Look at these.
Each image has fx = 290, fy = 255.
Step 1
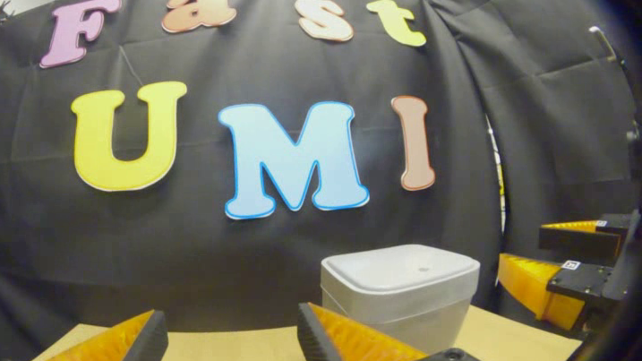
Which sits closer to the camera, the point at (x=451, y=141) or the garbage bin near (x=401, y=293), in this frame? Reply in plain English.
Comparing the point at (x=451, y=141) with the garbage bin near (x=401, y=293), the nearer to the camera is the garbage bin near (x=401, y=293).

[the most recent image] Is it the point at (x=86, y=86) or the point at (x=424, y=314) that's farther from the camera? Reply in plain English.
Measured from the camera, the farther of the point at (x=86, y=86) and the point at (x=424, y=314) is the point at (x=86, y=86).

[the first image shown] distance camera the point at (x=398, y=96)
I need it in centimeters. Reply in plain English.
The distance from the camera to the point at (x=398, y=96) is 84.7 cm.

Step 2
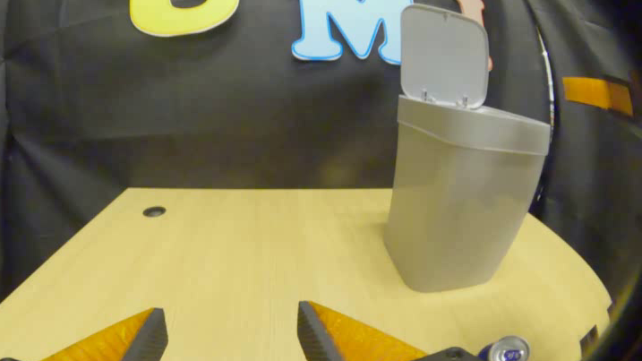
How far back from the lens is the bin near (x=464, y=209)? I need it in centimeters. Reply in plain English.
From the lens, the bin near (x=464, y=209) is about 35.0 cm away.

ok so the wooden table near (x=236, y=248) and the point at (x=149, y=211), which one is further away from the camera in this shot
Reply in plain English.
Of the wooden table near (x=236, y=248) and the point at (x=149, y=211), the one sitting further away is the point at (x=149, y=211).

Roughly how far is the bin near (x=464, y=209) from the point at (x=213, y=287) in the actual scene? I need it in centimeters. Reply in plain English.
The distance of the bin near (x=464, y=209) from the point at (x=213, y=287) is about 37.3 cm.

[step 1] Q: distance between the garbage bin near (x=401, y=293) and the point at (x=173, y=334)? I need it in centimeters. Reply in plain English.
In the real scene, the garbage bin near (x=401, y=293) and the point at (x=173, y=334) are separated by 65.0 cm, point to point.

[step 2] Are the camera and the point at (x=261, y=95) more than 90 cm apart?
No

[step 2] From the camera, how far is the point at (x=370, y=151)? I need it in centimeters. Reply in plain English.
The camera depth at the point at (x=370, y=151) is 77.1 cm.

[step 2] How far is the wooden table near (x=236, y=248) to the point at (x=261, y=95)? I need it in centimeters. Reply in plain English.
The direct distance between the wooden table near (x=236, y=248) and the point at (x=261, y=95) works out to 42.5 cm.

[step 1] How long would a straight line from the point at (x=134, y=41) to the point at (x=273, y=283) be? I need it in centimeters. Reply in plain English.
As the crow flies, the point at (x=134, y=41) to the point at (x=273, y=283) is 90.1 cm.

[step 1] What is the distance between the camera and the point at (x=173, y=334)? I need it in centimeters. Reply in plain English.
The point at (x=173, y=334) is at a depth of 60.8 cm.

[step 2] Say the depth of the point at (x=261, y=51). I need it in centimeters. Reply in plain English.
The camera is separated from the point at (x=261, y=51) by 63.3 cm.

